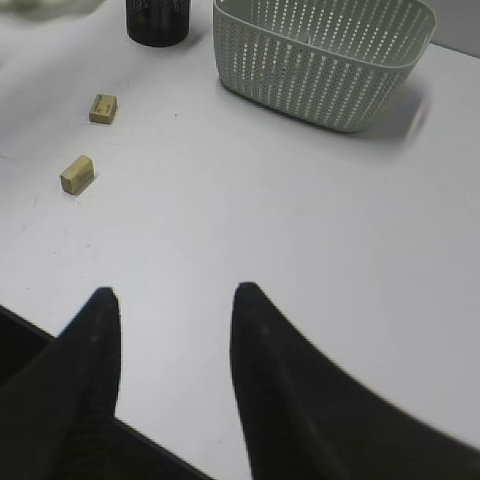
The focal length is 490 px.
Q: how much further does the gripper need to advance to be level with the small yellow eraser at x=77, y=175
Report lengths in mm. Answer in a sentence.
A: The axial distance from the jaws to the small yellow eraser at x=77, y=175 is 315 mm.
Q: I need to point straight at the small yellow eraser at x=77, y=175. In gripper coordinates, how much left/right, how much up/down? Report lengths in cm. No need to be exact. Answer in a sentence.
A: Aligning the claw with the small yellow eraser at x=77, y=175 in the tool frame takes 8 cm to the left and 7 cm down.
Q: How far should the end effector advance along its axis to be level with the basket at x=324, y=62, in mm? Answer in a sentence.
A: Looking down the gripper's axis, the fingertips are behind the basket at x=324, y=62 by 365 mm.
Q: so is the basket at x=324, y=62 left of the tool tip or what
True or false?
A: false
